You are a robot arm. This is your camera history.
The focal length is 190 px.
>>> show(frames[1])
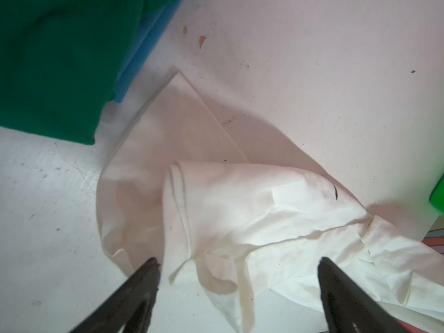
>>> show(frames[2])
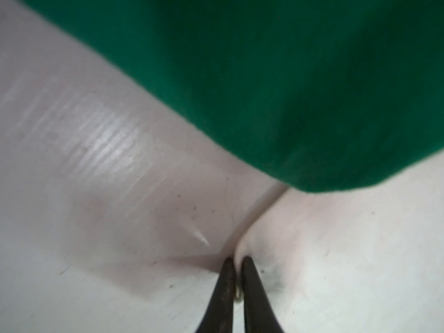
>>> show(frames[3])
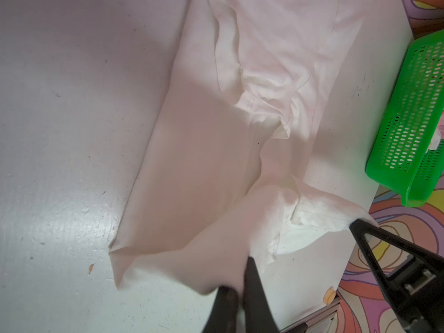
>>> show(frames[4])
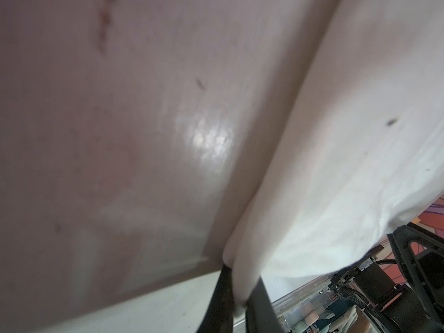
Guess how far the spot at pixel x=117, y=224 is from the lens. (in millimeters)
Estimated at 52 mm.

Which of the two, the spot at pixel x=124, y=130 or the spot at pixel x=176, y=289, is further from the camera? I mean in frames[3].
The spot at pixel x=176, y=289 is deeper.

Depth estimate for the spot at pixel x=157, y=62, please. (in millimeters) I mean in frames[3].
That's 163 mm.

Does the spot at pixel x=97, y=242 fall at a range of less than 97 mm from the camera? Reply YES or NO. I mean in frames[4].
YES

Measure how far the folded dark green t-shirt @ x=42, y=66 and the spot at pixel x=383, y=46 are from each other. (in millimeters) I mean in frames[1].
Around 303 mm, point to point.

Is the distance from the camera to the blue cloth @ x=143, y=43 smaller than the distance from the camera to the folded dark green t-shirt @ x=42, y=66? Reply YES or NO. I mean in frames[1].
NO

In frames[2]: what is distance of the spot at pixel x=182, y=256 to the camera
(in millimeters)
Estimated at 90 mm.

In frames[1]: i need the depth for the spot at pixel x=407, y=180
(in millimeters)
It's 346 mm away.

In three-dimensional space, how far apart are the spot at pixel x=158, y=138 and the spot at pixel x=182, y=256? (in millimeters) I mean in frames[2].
It's about 53 mm.

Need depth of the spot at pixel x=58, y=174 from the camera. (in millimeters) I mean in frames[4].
About 38 mm.

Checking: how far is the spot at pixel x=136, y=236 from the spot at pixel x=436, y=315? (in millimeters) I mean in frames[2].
It's about 289 mm.

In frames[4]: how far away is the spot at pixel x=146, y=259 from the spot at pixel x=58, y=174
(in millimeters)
About 39 mm.

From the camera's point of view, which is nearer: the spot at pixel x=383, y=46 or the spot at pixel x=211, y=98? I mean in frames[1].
It looks like the spot at pixel x=211, y=98 is nearer.

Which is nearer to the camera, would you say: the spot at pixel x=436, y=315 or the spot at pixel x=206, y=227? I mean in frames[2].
The spot at pixel x=206, y=227, by the look of it.

